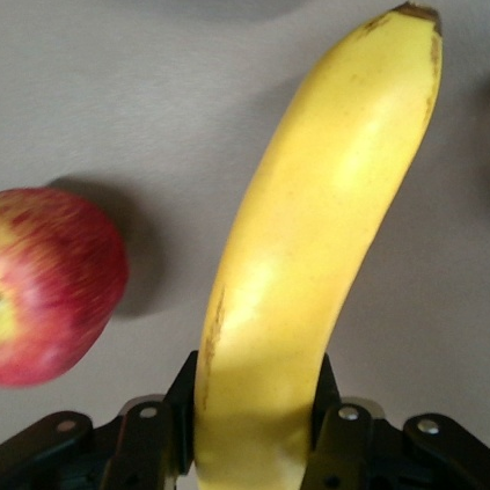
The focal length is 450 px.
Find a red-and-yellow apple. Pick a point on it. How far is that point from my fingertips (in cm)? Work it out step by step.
Where the fingertips would meet: at (258, 392), depth ~ 16.4 cm
Red-and-yellow apple: at (15, 286), depth ~ 14.9 cm
Ahead = object depth - fingertip depth = 14.9 - 16.4 = -1.5 cm
Right of the fingertips ~ -8.0 cm
Down from the fingertips ~ -4.1 cm
Total distance = sqrt(ahead**2 + right**2 + down**2) = sqrt((-1.5)**2 + (-8.0)**2 + (-4.1)**2) = 9.1 cm
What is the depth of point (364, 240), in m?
0.116
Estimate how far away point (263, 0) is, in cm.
17.6
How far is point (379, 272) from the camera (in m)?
0.205
